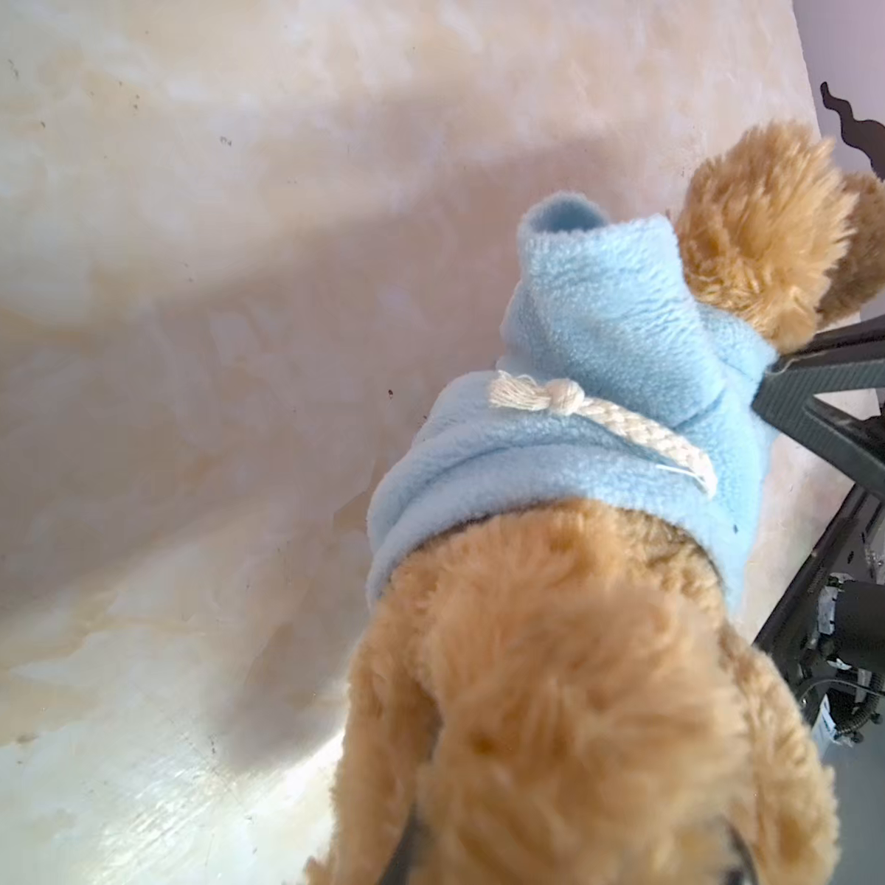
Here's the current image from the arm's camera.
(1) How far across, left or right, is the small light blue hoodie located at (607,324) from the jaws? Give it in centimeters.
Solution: 2.6cm right
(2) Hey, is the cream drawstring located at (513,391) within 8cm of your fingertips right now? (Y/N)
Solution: Y
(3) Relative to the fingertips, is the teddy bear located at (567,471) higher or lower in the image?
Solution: higher
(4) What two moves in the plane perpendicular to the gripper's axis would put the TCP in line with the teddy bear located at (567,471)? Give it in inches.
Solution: 0.7in right and 1.3in up
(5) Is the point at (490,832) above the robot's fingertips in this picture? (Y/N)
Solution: N
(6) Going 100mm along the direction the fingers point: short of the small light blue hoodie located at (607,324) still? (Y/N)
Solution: N
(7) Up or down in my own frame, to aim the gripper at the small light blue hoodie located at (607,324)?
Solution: up
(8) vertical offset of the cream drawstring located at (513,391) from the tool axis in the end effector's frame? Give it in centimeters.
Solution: 4.4cm up
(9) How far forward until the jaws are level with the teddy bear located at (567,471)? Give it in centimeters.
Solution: 2.5cm
